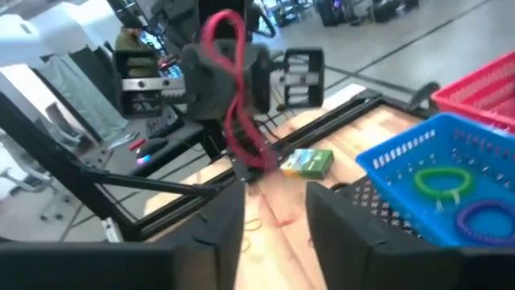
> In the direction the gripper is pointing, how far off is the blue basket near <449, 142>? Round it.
around 0.17 metres
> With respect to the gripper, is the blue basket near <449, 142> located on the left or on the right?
right
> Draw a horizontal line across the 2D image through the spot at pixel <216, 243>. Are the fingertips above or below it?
above
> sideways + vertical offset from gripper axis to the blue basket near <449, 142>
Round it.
0.20 metres to the right / 0.04 metres down
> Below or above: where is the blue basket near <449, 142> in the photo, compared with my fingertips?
above
